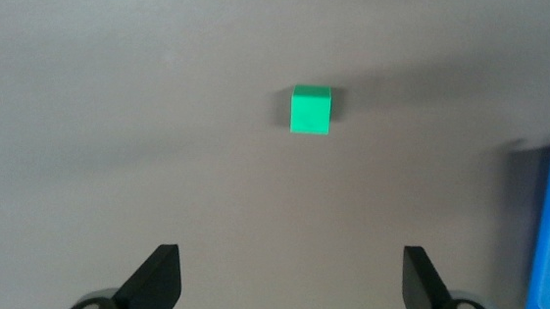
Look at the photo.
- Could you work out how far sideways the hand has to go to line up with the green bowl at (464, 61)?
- This photo doesn't show any green bowl.
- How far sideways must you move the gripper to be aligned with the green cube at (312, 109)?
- The left/right displacement of the green cube at (312, 109) relative to the tool tip is 0.7 cm right.
